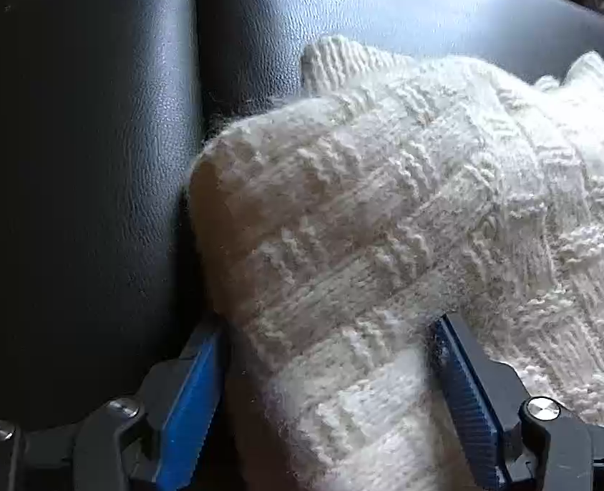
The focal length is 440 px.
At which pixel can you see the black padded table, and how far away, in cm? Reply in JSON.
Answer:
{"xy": [41, 132], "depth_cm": 17.2}

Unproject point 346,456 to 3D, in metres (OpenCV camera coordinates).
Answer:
(0.010, 0.053, 0.102)

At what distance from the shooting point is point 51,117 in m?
0.176

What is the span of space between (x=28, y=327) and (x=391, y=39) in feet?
0.840

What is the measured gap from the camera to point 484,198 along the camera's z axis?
0.127 meters

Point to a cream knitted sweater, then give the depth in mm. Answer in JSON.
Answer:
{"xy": [471, 240], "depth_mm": 125}

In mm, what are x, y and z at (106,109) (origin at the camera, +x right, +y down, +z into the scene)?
(-93, -62, 185)

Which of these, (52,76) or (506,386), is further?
(52,76)

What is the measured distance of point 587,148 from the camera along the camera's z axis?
0.147 metres

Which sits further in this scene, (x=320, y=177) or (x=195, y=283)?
(x=195, y=283)

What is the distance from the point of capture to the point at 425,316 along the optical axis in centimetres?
12.1

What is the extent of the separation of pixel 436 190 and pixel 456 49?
7.87 inches

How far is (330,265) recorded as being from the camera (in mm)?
120

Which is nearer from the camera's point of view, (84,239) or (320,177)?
(320,177)

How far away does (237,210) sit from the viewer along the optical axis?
0.409 feet

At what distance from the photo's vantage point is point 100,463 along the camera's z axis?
67mm

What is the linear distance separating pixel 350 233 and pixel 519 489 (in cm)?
7.9

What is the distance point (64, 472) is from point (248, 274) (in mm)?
71

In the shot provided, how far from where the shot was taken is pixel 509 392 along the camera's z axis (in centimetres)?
8.6
